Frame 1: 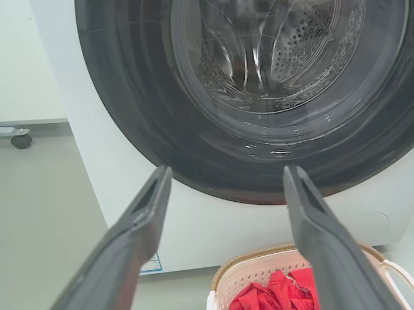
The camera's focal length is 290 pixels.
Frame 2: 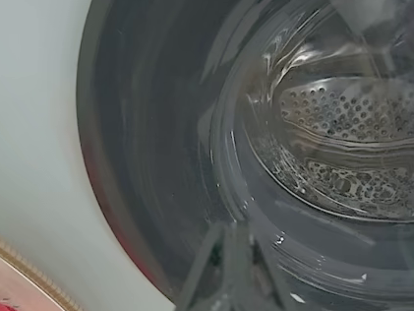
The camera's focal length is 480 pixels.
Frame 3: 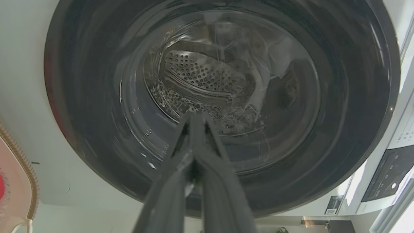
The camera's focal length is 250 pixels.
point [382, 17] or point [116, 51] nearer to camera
point [382, 17]
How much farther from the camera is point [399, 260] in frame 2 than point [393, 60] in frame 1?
6.7 cm
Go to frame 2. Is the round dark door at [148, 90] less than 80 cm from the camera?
yep
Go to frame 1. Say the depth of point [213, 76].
39.3 cm
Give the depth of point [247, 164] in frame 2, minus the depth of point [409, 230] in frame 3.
-172.7 cm
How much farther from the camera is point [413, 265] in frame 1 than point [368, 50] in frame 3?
33.8 cm
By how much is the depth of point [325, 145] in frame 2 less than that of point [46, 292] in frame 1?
17.1 cm
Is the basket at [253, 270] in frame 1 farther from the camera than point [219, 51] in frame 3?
yep
